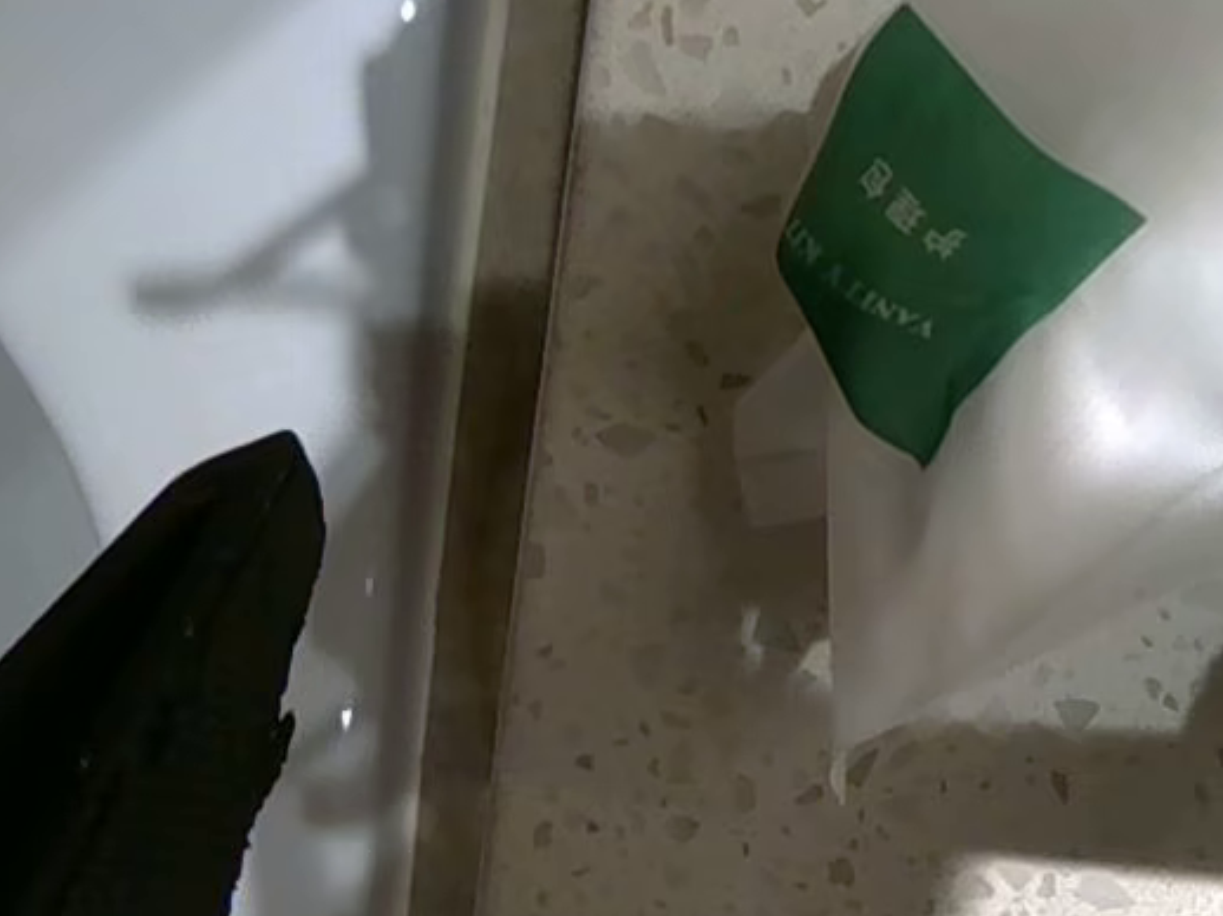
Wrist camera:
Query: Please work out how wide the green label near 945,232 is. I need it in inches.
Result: 0.8
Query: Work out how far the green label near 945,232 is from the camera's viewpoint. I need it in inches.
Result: 4.5
